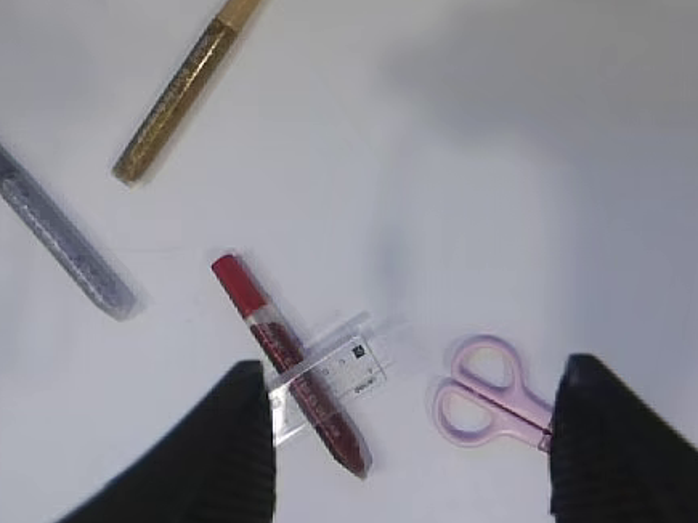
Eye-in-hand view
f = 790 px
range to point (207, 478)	8.8cm.
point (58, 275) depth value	43.8cm.
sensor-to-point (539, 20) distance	38.3cm.
